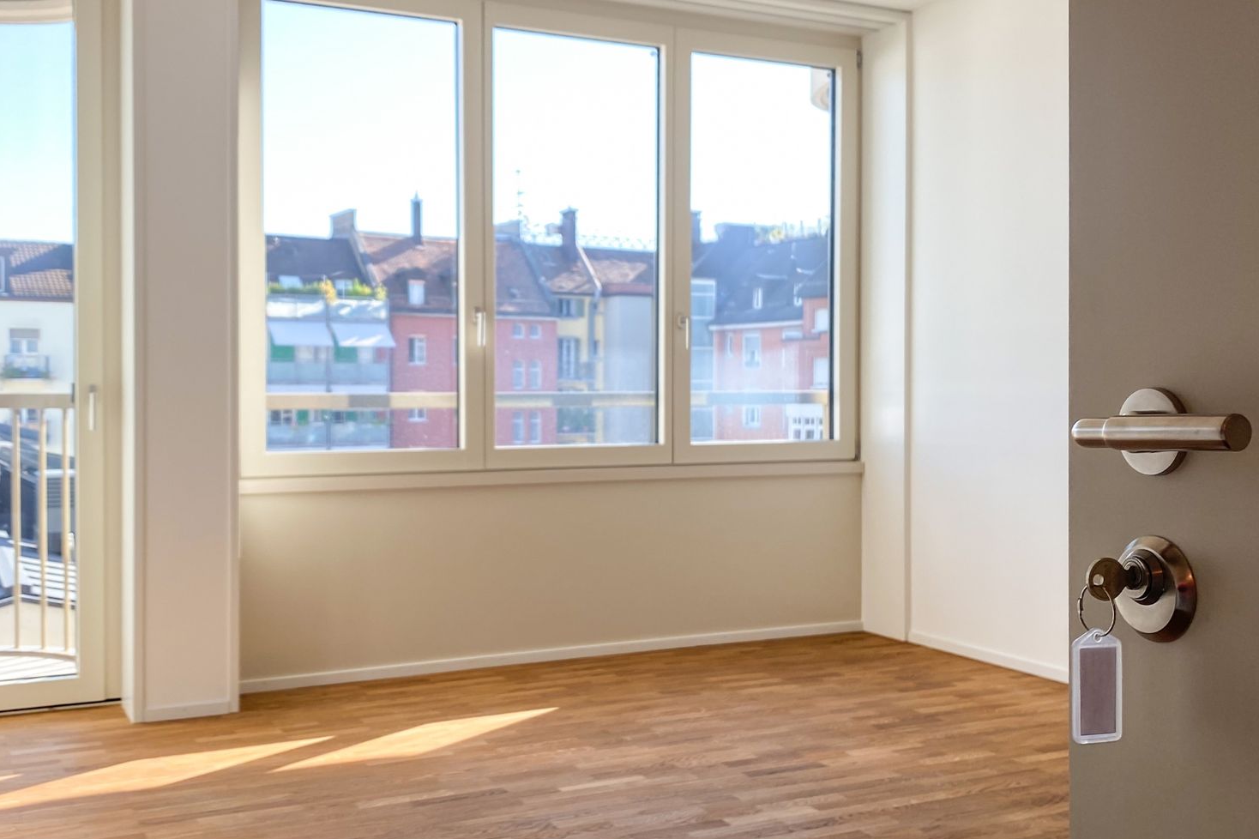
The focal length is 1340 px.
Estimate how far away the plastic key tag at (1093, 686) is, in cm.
88.6
